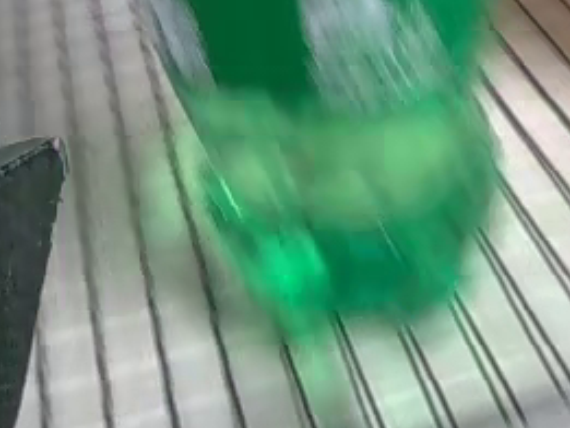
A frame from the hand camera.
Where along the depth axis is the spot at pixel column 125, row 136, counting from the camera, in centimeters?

23.4cm.

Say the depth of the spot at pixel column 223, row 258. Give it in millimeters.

202mm.

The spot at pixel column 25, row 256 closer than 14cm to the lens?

Yes.

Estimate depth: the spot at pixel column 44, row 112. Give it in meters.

0.243m.

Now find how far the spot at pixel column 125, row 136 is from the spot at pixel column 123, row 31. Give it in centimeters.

5.0cm.

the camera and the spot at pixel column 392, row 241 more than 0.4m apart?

No.

